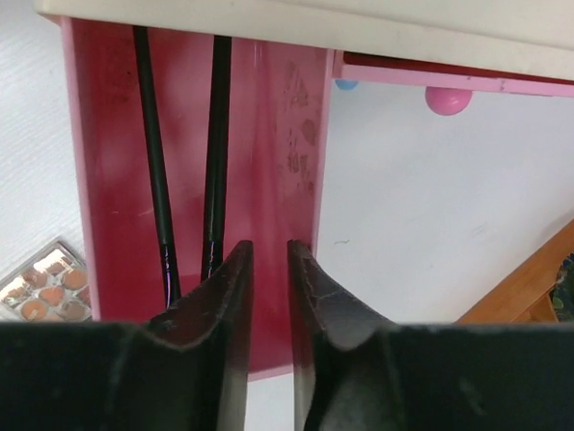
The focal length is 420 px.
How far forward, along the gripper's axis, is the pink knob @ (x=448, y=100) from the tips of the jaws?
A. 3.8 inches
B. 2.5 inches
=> B.
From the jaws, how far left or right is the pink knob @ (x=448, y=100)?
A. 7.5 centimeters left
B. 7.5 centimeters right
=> B.
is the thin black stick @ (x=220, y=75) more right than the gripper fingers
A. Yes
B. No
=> B.
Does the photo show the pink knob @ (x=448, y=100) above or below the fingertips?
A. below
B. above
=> B.
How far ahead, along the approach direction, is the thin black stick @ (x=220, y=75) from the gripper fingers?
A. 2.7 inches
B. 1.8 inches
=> B.
